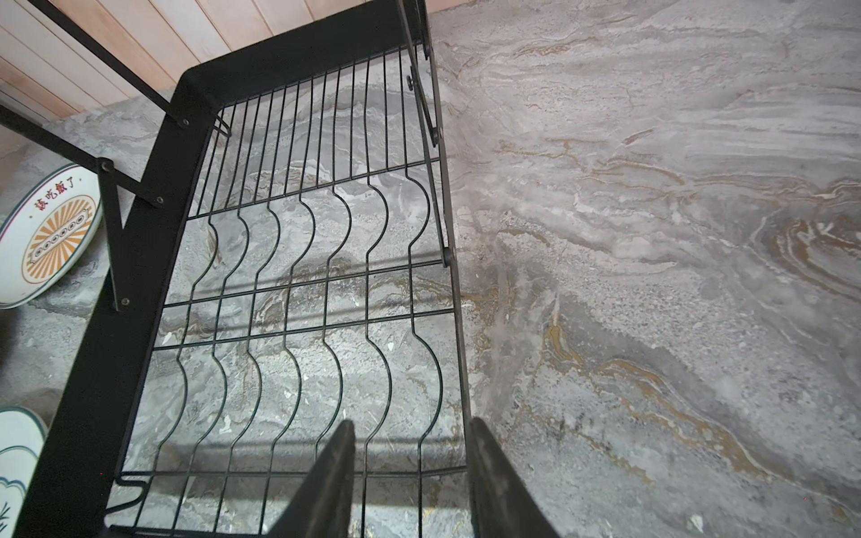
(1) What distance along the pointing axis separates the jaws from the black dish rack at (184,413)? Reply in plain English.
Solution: Measured along the approach axis, the fingertips are short of the black dish rack by 12.4 cm.
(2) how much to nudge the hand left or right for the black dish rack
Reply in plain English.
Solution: Centering the tool tip on the black dish rack calls for a sideways translation of 19.8 cm to the left.
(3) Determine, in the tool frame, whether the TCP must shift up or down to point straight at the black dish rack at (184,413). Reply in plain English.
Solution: For pointing at the black dish rack at (184,413), the required vertical shift in gripper coordinates is down.
